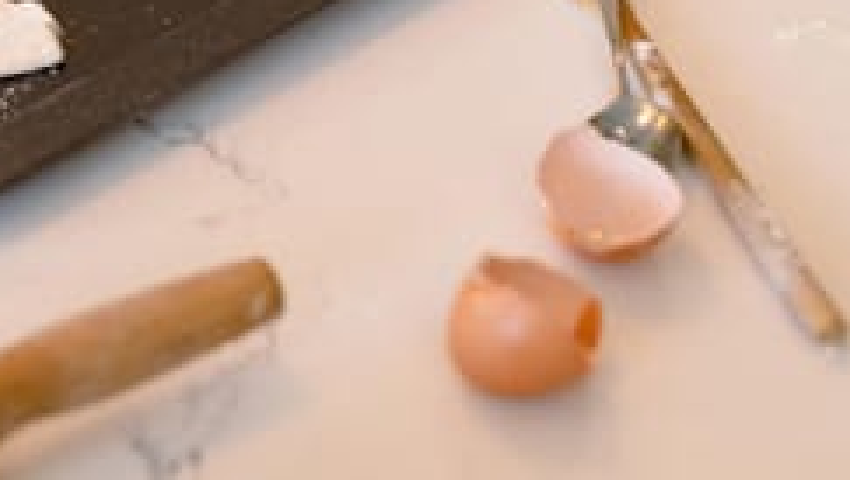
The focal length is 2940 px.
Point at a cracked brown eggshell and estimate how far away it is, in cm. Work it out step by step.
Location: (522, 327)
Opposite edges: (449, 317), (596, 338)
Size in the image = √((596 - 449)² + (338 - 317)²) = 148 px
Actual size ≈ 4.2 cm
Distance from the camera = focal length · actual size / size in the image = 2940 · 4.2 / 148 = 83.4 cm
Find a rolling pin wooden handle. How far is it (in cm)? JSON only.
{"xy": [120, 345], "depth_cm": 80.9}
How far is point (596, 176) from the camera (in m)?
0.90
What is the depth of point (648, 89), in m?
0.93
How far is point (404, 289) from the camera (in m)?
0.88
